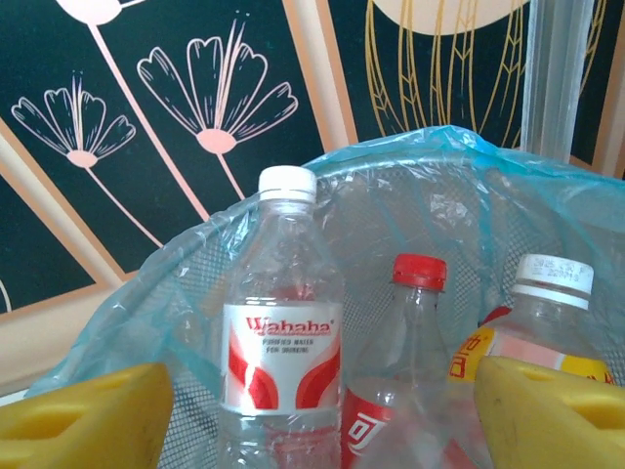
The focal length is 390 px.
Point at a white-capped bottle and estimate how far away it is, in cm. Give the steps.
Position in the image: (283, 308)
Opposite edges: (224, 316), (341, 319)
Size in the image = sqrt((341 - 224)^2 + (319 - 316)^2) = 117 px
True size ≈ 5.8 cm
Depth = focal length * true size / size in the image = 390 * 5.8 / 117 = 19.3 cm
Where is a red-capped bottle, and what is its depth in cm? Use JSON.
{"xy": [402, 359], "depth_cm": 20.5}
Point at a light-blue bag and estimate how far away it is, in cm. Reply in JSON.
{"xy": [439, 192], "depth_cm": 22.2}
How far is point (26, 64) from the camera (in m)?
0.366
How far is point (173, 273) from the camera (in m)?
0.204
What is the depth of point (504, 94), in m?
0.461
